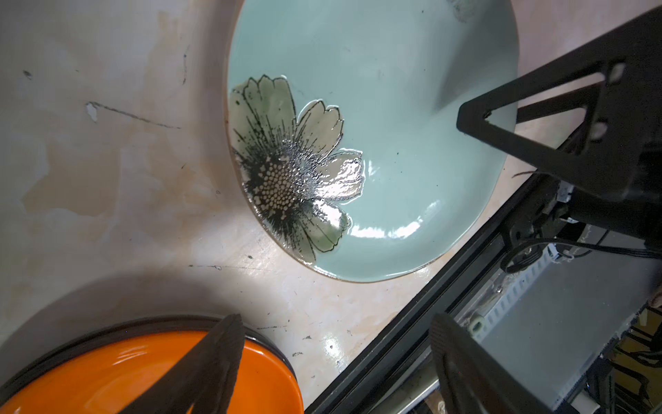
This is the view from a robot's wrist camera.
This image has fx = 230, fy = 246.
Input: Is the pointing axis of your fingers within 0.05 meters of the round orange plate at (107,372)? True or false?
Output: false
